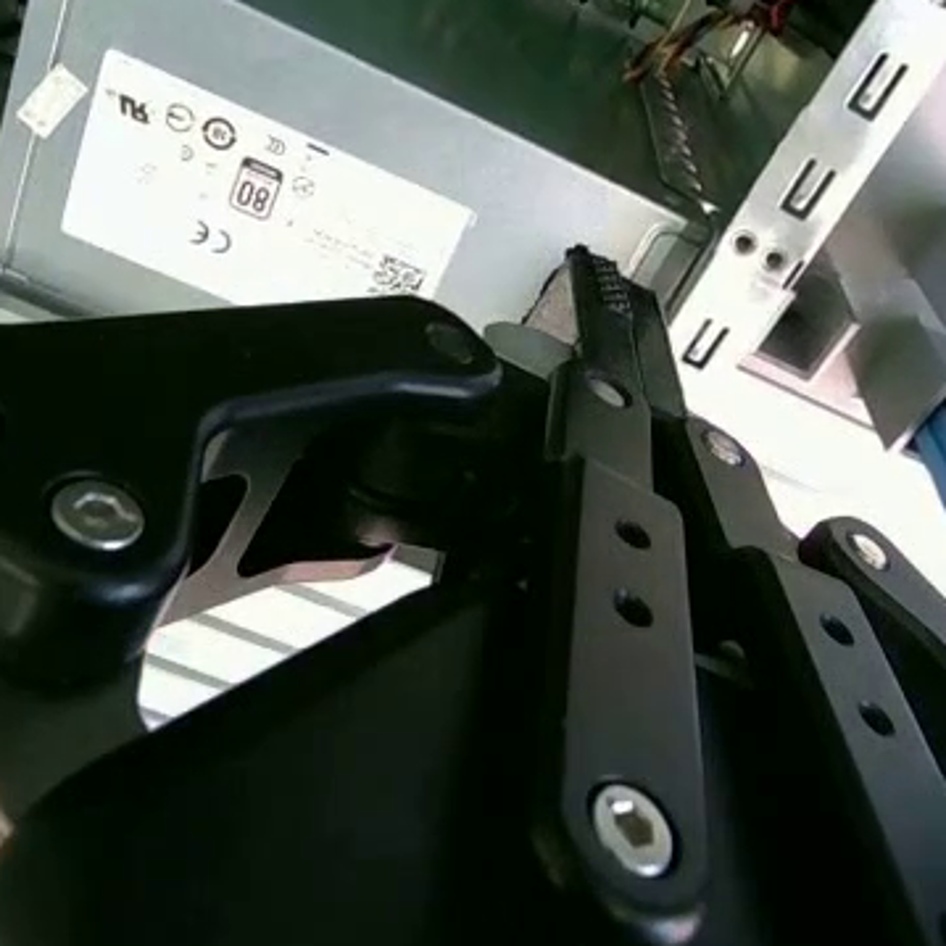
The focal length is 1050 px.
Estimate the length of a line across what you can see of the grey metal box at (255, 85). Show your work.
Actual size ≈ 14.4 cm
Endpoints: (14, 77), (636, 98)
Size in the image = √((636 − 14)² + (98 − 77)²) = 622 px
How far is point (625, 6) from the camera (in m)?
0.33
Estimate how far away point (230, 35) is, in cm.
19.7
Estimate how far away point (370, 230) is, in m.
0.22
